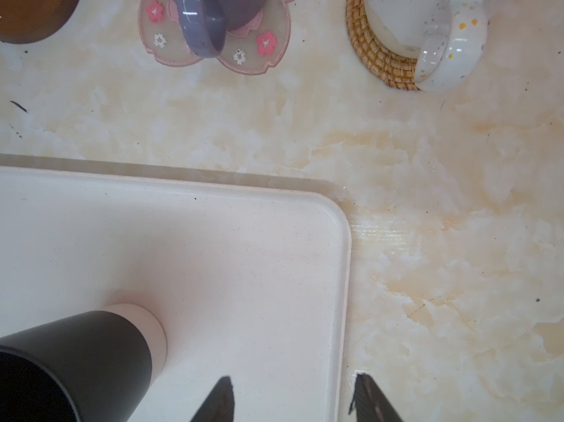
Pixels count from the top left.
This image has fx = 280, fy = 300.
From the wrist camera, does the rattan coaster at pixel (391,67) show up left or right of the gripper? Reply in plain English.
The rattan coaster lies to the gripper's right.
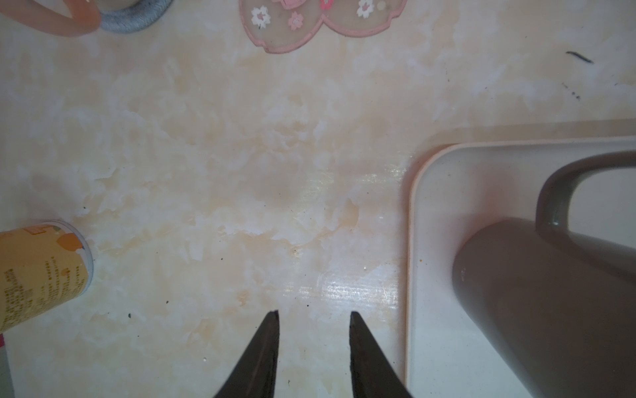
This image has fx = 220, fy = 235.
From the wrist camera, does the blue-grey coaster at pixel (131,20) show up left or right of the gripper? Reply in plain English.
The blue-grey coaster at pixel (131,20) lies to the gripper's left.
